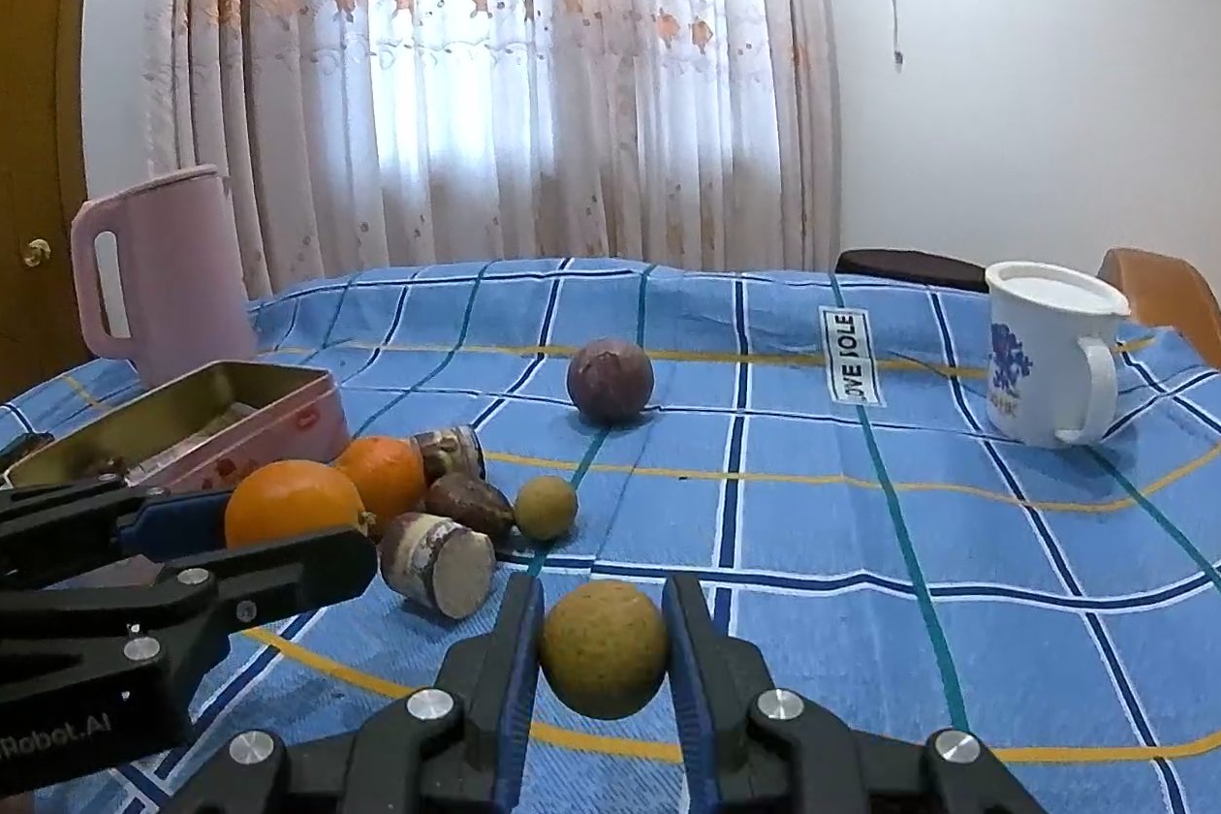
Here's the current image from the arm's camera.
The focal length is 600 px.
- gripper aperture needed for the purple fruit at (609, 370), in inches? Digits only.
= 2.0
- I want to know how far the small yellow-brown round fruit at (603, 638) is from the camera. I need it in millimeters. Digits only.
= 101
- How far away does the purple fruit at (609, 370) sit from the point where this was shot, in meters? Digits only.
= 0.332
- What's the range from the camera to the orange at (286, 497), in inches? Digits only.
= 5.3
